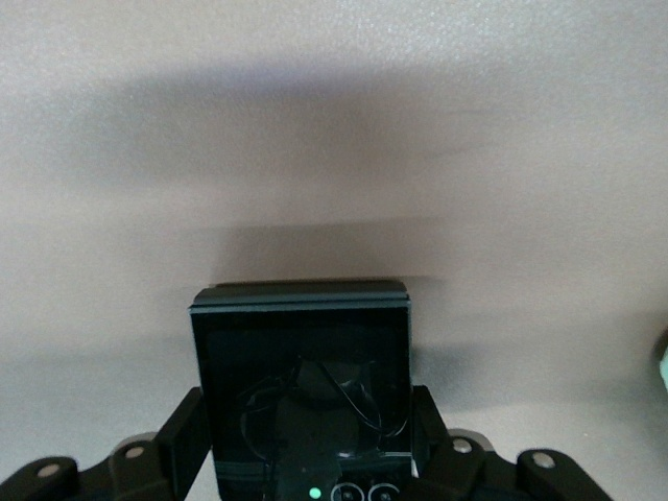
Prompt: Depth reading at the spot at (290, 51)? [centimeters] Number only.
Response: 11.1

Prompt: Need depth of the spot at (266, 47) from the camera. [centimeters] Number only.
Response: 11.2

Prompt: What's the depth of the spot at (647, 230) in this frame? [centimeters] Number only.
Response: 12.4

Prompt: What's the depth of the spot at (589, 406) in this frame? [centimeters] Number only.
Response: 15.3

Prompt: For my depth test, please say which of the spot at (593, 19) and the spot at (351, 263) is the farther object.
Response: spot at (351, 263)

